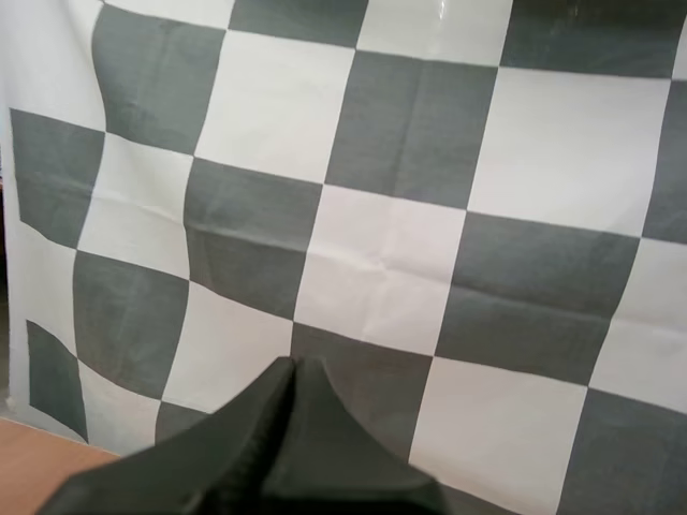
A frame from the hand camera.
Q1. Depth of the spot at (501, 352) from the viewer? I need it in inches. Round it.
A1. around 17 in

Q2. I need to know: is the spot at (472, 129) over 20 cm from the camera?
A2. yes

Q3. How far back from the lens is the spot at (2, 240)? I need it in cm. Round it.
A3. around 61 cm

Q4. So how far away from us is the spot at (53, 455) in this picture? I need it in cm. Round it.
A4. around 50 cm

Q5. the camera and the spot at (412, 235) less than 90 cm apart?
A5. yes

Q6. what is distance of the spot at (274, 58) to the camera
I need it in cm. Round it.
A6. around 46 cm

